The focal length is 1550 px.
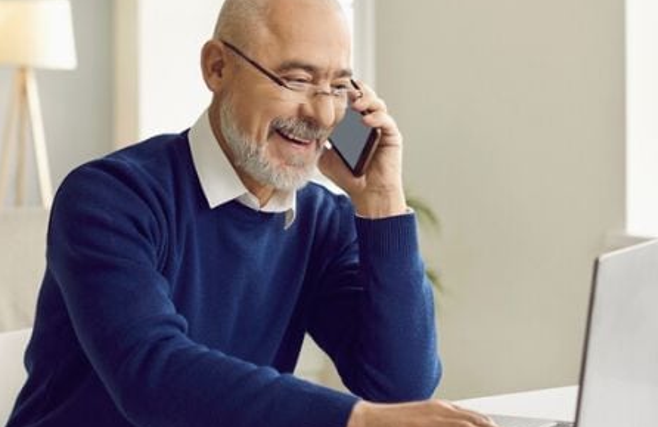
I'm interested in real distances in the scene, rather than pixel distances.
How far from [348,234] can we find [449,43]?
6.95 ft

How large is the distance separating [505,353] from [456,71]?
772mm

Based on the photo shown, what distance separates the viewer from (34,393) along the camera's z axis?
1.98m

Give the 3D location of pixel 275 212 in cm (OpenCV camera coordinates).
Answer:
(-7, 0, 207)

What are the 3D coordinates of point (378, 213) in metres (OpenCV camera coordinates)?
(0.07, 0.00, 2.07)

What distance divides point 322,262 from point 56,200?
451 millimetres

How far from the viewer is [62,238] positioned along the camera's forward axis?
6.00 feet

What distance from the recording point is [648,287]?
151 centimetres

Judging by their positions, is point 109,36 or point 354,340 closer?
point 354,340

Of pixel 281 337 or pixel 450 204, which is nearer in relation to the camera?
pixel 281 337

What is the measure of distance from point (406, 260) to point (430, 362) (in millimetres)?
147

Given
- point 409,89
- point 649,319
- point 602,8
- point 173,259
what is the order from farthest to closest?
point 409,89
point 602,8
point 173,259
point 649,319

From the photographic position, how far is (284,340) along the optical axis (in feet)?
7.14

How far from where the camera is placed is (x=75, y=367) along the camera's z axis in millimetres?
1957

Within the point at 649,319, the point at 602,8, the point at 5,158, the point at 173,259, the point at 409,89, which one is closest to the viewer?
the point at 649,319

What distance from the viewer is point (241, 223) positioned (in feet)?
6.73

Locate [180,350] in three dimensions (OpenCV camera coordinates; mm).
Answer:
(-160, 148, 1676)

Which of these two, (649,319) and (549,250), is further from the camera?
(549,250)

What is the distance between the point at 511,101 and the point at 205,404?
2.49 metres

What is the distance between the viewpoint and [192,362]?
1.66m

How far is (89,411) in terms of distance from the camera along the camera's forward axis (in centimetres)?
194

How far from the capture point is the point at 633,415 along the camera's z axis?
1558 millimetres

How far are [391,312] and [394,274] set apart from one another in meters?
0.05
